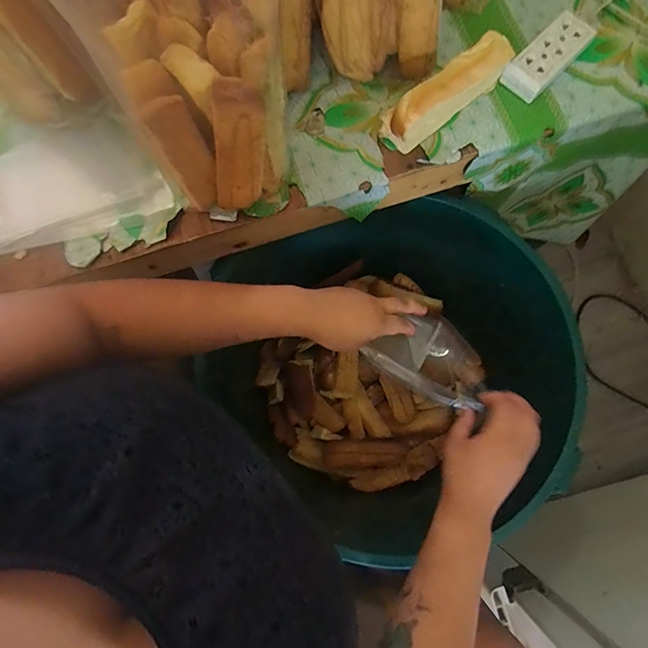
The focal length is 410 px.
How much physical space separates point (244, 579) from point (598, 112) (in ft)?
1.767

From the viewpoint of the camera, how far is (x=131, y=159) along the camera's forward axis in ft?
1.401

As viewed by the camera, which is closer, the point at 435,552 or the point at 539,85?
the point at 435,552

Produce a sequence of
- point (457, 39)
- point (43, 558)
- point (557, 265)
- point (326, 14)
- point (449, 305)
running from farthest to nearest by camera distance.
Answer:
point (557, 265) > point (449, 305) > point (457, 39) > point (326, 14) > point (43, 558)

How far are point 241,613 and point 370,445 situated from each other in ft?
1.595

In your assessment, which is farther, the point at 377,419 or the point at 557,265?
the point at 557,265

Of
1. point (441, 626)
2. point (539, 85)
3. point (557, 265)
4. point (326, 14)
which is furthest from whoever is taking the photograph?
point (557, 265)

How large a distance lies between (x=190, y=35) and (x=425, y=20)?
227 mm

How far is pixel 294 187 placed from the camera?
0.424 meters

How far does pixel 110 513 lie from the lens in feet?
0.588

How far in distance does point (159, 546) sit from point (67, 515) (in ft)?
0.135

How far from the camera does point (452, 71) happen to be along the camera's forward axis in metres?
0.409

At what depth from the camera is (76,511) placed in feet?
0.562

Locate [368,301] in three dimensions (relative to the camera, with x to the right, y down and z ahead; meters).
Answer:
(0.045, -0.023, 0.417)

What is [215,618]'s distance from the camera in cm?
17.9

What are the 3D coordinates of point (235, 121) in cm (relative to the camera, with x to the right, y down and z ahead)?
(-6.7, -15.3, 30.7)

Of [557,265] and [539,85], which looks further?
[557,265]

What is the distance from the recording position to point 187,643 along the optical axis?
167 mm

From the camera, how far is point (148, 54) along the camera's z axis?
30.0 cm

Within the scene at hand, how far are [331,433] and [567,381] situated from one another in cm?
35.5

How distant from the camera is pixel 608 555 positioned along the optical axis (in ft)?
1.927

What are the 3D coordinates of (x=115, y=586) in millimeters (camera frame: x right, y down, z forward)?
(-84, 106, 164)

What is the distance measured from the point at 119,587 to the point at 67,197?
1.305 feet
